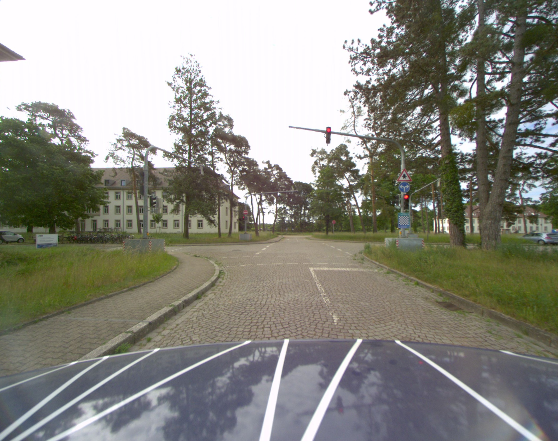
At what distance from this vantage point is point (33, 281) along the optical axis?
5.55m

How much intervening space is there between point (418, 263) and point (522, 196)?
8977 centimetres

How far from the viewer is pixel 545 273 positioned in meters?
6.33

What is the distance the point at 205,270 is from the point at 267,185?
86.4 ft

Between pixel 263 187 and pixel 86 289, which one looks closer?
pixel 86 289

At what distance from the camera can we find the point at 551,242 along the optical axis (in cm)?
2355

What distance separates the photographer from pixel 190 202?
86.2 ft

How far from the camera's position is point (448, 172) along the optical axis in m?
12.1

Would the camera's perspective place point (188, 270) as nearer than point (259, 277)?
No

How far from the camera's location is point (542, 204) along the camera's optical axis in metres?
75.9

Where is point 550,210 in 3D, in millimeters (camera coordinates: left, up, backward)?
(-90548, 3181, -68763)

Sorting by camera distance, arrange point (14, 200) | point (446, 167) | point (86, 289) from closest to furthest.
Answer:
point (86, 289), point (446, 167), point (14, 200)

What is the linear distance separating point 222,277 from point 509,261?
35.9 feet

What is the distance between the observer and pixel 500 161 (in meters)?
10.6

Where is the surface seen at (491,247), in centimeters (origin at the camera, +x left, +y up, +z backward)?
(-1066, -134, -1035)

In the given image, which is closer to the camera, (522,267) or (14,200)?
(522,267)

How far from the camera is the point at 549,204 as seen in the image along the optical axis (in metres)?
70.5

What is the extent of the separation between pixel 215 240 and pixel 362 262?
23.1m

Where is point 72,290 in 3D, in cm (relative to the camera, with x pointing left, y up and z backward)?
(450, -153, -483)

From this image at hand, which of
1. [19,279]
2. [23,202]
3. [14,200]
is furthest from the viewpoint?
[14,200]

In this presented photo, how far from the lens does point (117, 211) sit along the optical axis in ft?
184

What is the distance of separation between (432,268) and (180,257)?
43.2 feet

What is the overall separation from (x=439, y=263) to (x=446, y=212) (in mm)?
6401
